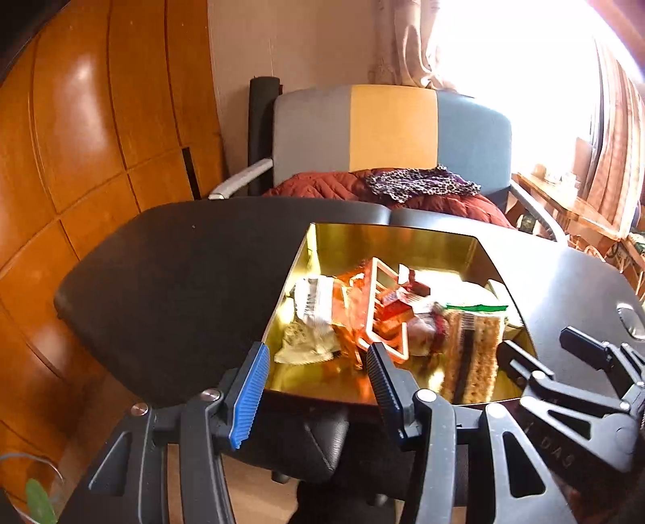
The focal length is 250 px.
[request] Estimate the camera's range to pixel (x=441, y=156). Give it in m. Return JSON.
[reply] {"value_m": 0.860}
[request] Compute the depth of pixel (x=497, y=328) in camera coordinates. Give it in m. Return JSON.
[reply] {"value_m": 0.174}
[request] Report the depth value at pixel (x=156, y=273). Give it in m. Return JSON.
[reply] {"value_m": 0.425}
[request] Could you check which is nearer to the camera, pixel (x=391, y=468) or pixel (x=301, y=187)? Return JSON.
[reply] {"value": "pixel (x=391, y=468)"}
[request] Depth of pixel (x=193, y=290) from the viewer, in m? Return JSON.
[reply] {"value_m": 0.377}
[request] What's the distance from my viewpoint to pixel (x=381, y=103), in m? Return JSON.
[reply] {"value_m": 0.838}
